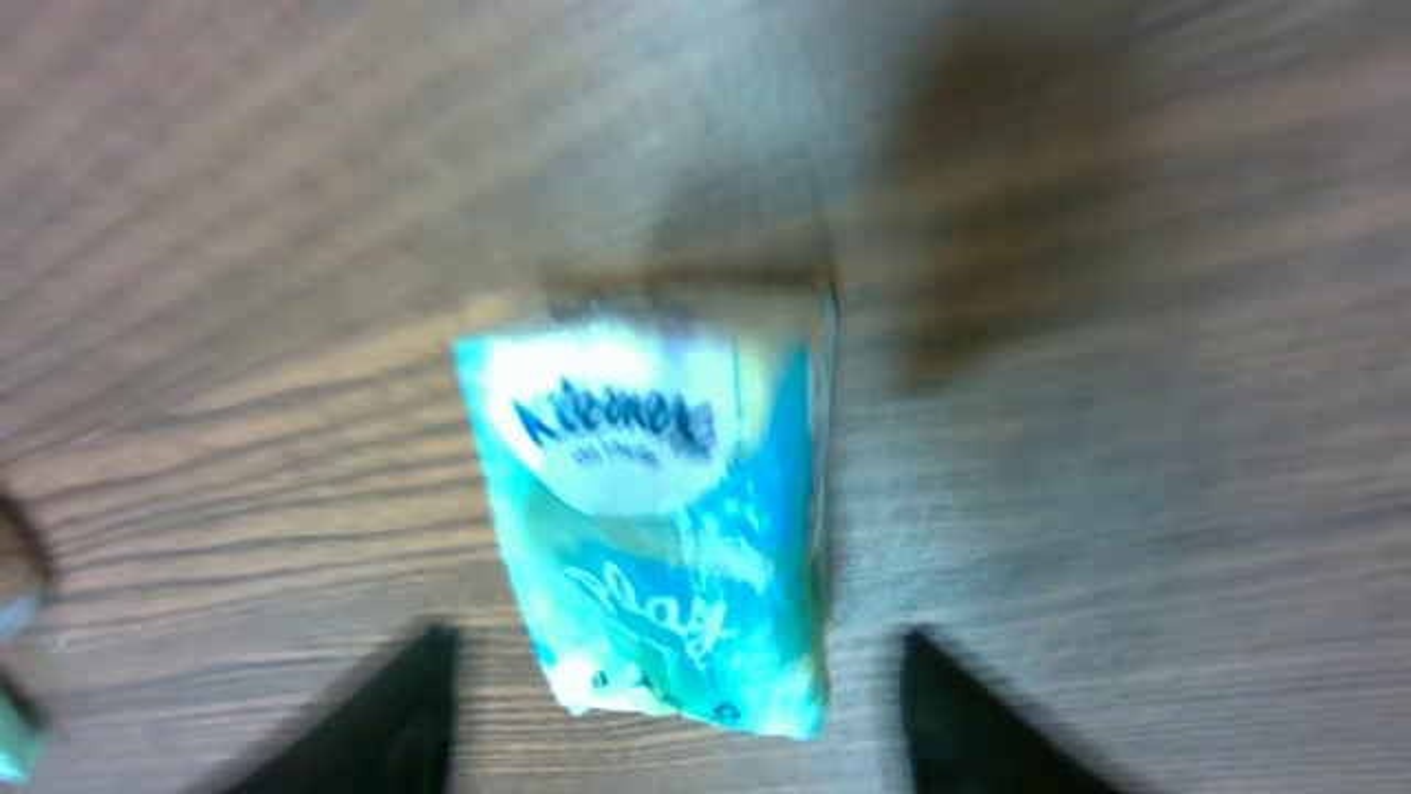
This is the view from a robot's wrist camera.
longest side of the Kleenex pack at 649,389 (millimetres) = 70
